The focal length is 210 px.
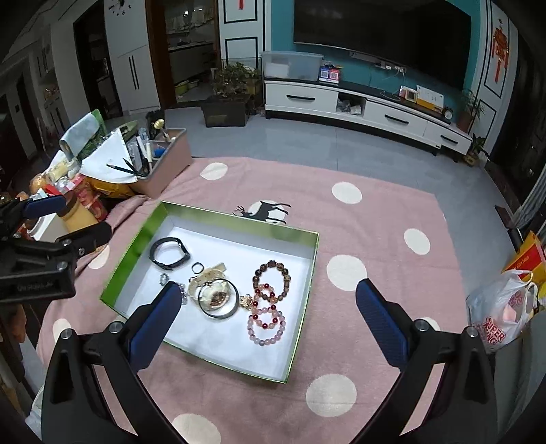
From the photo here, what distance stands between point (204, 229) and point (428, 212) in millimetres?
521

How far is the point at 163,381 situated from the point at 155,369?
0.022 meters

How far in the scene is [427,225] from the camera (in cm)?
39.4

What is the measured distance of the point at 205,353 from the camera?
0.245 metres

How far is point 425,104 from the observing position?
132.5cm

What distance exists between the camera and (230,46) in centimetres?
144.5

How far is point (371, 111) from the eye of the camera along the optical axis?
4.617 feet

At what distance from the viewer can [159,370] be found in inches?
8.68

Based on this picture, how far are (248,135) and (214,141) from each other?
0.895ft

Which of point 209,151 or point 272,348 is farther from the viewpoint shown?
point 209,151

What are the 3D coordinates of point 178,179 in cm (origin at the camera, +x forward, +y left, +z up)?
(49.2, 23.1, 10.9)

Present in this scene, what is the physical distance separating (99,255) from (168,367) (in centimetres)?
28.8

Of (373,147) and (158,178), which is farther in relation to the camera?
(373,147)

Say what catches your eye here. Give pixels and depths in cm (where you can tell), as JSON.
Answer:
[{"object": "table", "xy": [375, 239], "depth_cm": 37.3}, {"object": "plastic bag", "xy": [502, 318]}, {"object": "dark bangle", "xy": [218, 314]}, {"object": "TV stand", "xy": [358, 102], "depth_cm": 146.8}, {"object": "pink bead bracelet", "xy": [266, 326]}, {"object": "red bead bracelet", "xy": [264, 297]}]

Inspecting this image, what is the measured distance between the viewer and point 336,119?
63.11 inches

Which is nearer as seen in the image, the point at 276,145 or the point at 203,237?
the point at 203,237

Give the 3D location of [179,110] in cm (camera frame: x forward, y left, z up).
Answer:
(209.6, 108.7, 134.0)

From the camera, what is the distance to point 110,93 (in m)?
2.155
